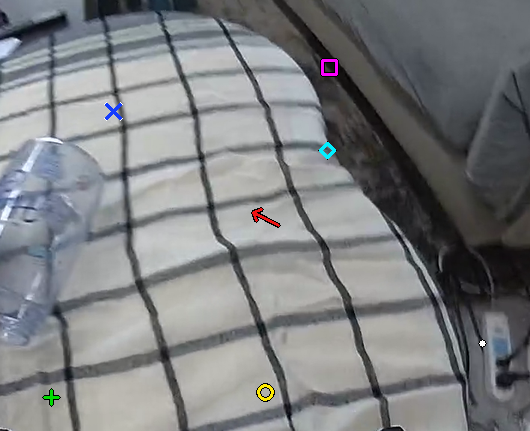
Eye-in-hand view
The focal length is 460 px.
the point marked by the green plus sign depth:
0.234 metres
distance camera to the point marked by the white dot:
0.770 metres
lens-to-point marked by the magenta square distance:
1.298 metres
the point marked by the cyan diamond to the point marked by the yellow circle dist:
0.203 metres
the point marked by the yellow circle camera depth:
0.247 metres
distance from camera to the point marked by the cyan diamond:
0.372 metres
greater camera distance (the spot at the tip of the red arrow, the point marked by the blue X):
The point marked by the blue X
